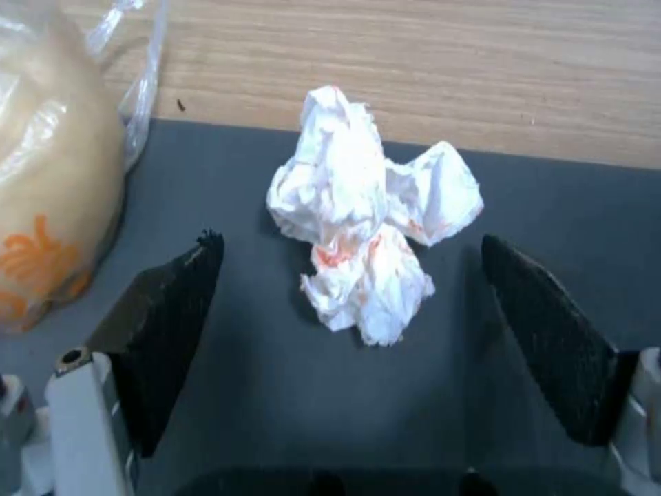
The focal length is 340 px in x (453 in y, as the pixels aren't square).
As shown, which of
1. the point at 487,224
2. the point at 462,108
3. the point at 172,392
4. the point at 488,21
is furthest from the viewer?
the point at 488,21

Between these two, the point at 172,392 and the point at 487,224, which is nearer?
the point at 172,392

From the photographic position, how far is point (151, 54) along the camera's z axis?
16.7 cm

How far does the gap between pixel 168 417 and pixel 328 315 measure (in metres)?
0.05

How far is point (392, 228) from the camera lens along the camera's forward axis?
4.20 inches

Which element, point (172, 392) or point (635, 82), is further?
point (635, 82)

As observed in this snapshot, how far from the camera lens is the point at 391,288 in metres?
0.10

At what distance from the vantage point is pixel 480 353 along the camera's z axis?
0.353 feet

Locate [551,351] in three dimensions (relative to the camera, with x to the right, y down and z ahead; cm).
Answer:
(5.6, 2.1, 8.5)

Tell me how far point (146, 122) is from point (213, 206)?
49 millimetres

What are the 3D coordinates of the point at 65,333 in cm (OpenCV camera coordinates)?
(-8.2, 2.1, 10.2)

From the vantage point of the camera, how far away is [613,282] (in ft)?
0.40

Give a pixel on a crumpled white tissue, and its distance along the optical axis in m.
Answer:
[365, 227], 0.097 m

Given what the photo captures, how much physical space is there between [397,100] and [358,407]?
0.11 meters

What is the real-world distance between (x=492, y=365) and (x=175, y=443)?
9.6 centimetres

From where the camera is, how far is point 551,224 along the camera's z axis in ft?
0.44

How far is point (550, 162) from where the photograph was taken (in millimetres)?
150

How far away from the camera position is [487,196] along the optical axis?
13.8cm
